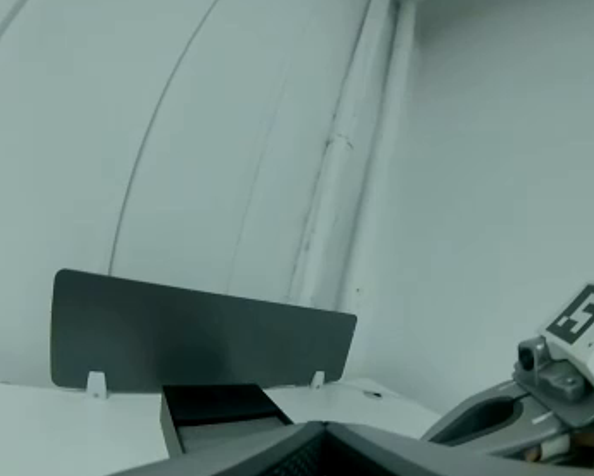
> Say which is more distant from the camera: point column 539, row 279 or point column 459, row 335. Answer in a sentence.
Of point column 539, row 279 and point column 459, row 335, the one farther from the camera is point column 459, row 335.
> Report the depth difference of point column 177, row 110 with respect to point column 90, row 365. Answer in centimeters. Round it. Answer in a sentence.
Point column 177, row 110 is more remote from the camera than point column 90, row 365 by 23 cm.
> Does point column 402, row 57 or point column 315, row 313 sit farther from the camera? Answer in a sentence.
Of the pair point column 402, row 57 and point column 315, row 313, the one farther out is point column 402, row 57.
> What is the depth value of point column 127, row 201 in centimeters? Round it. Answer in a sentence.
The estimated depth of point column 127, row 201 from the camera is 57 cm.
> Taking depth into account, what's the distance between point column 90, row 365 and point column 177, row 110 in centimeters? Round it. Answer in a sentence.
From point column 90, row 365 to point column 177, row 110 it is 62 cm.
